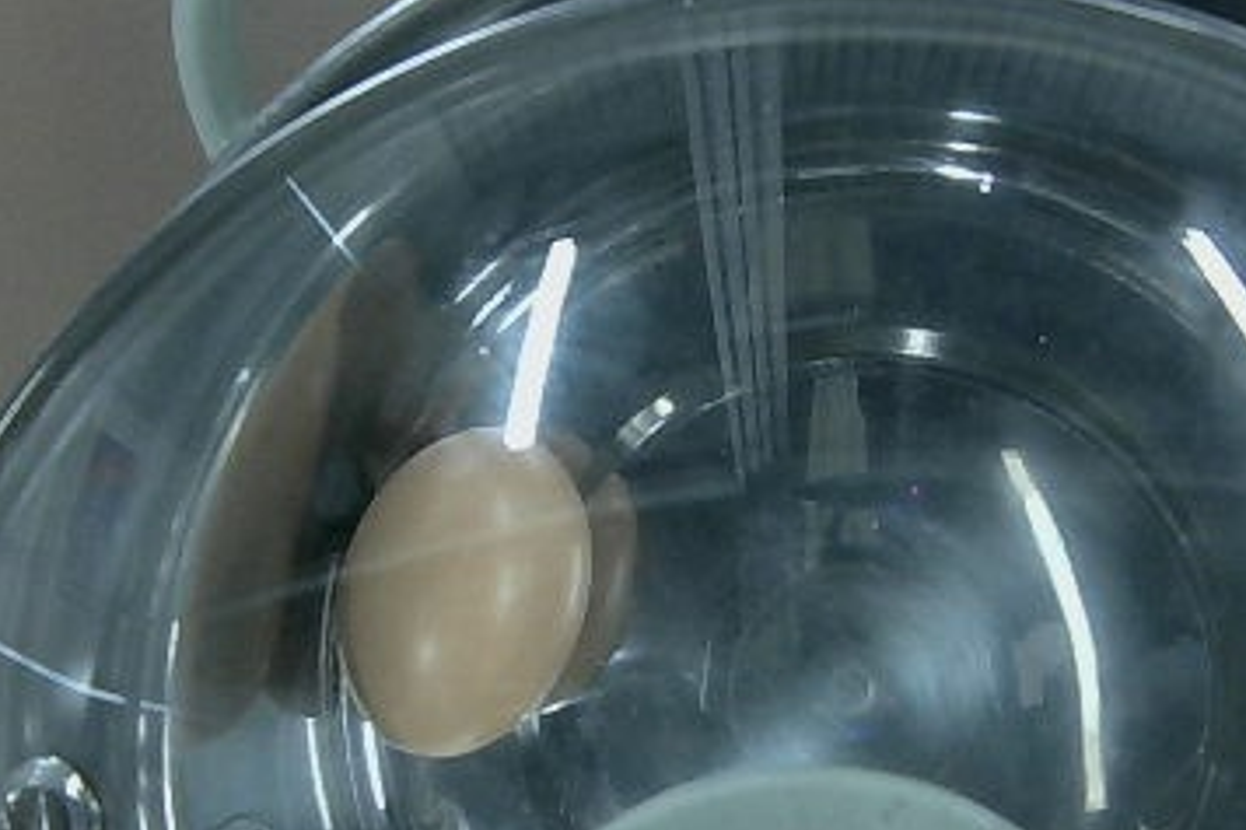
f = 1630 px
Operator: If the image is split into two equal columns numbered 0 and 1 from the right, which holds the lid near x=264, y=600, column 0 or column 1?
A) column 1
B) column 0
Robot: A
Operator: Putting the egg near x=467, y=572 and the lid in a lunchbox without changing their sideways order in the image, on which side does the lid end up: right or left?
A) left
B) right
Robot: A
